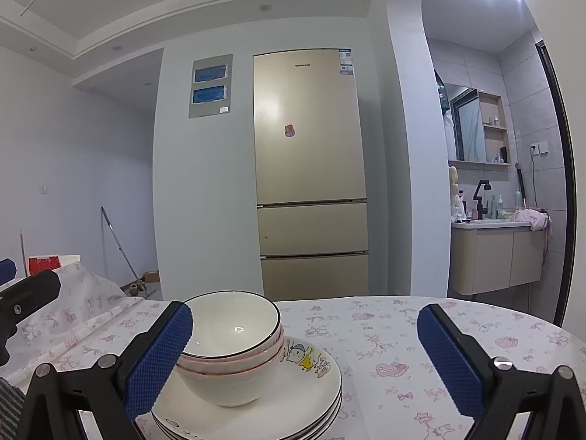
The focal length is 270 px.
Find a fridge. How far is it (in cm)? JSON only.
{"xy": [309, 171], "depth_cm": 125.1}
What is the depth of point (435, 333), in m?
0.086
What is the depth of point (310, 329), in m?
0.472
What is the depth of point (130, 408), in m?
0.053
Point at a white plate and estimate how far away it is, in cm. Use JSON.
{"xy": [305, 389], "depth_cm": 27.0}
